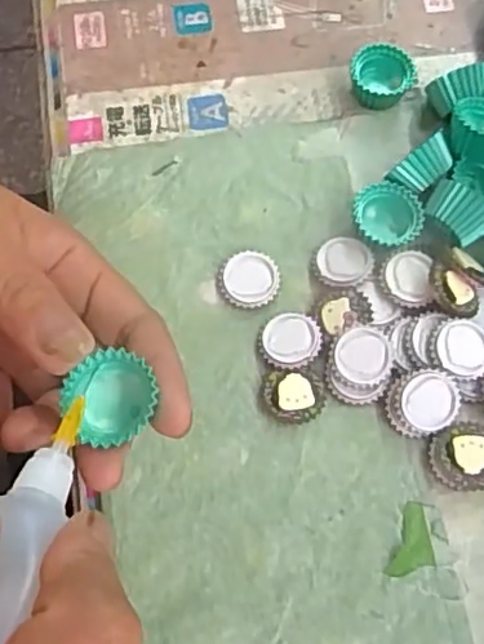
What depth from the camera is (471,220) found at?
13.32 inches

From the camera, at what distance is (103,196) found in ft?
1.17

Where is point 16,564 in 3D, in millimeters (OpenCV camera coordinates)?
(-59, 63, 189)

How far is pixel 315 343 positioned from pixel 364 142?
4.50 inches

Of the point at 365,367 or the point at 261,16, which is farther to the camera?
the point at 261,16

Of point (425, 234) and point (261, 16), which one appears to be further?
point (261, 16)

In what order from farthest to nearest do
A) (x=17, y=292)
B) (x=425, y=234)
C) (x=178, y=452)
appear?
1. (x=425, y=234)
2. (x=178, y=452)
3. (x=17, y=292)

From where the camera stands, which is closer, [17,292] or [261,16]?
[17,292]

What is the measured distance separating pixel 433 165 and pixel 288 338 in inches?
4.19

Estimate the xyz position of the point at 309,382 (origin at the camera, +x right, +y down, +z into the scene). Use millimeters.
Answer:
(30, 27, 325)

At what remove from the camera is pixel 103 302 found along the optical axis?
10.78 inches

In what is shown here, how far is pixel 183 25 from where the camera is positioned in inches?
15.65

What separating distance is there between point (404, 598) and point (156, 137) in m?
0.24

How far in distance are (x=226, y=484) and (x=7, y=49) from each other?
123.7 centimetres

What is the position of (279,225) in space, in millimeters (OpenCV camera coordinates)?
(18, -47, 358)

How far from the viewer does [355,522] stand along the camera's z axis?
12.23 inches

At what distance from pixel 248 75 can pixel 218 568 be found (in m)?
0.25

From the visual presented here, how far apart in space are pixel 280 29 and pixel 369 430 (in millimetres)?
221

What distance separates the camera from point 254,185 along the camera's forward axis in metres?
0.36

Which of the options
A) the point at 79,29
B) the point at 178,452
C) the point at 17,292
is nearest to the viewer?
the point at 17,292

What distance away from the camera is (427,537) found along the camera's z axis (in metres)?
0.31

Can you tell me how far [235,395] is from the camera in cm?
32.8

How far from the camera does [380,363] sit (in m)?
0.32
